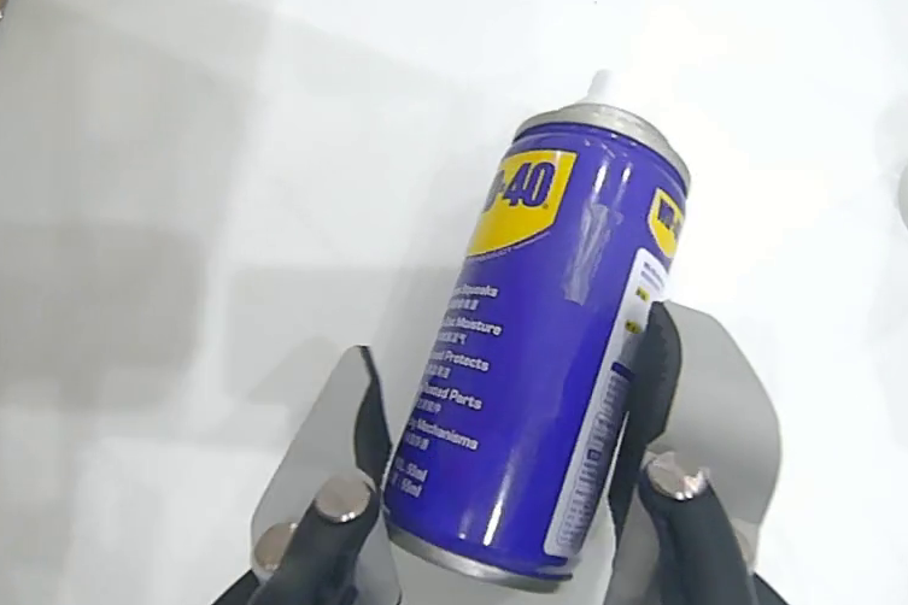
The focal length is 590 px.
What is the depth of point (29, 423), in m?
0.143
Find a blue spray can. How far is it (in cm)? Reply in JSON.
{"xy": [503, 454], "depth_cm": 9.9}
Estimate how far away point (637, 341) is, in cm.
10.8
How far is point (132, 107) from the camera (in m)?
0.157
